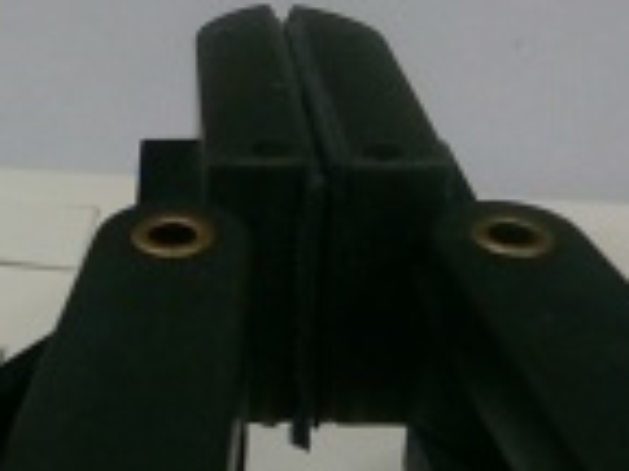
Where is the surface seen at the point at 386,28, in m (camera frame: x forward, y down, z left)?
(0.230, -0.051, -0.017)

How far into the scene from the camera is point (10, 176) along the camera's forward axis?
0.555 feet

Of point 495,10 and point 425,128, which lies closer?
point 425,128

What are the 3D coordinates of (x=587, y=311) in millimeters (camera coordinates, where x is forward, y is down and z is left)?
(71, 5, -19)

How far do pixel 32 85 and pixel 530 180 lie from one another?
119 millimetres

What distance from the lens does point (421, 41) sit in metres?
0.226

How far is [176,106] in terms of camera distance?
0.711ft

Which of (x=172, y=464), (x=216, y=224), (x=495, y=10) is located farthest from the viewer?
(x=495, y=10)

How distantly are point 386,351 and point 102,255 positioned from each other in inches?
1.13

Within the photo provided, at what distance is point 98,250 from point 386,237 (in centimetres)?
2.5

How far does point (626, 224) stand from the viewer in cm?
15.7

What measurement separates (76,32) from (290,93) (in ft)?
0.528

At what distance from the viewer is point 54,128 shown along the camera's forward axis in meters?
0.215

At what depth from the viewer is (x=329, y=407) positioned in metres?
0.090

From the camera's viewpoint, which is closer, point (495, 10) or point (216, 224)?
point (216, 224)

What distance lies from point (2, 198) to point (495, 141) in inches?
4.03

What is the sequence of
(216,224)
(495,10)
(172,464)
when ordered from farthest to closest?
(495,10) > (216,224) > (172,464)

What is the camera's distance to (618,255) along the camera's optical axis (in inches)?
6.02

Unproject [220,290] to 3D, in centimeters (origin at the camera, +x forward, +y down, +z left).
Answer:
(7.0, 0.4, 0.7)

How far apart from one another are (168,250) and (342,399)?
25 millimetres

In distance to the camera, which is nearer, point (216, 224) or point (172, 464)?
point (172, 464)

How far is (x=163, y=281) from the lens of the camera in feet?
0.232

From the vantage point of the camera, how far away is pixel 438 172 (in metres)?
0.083
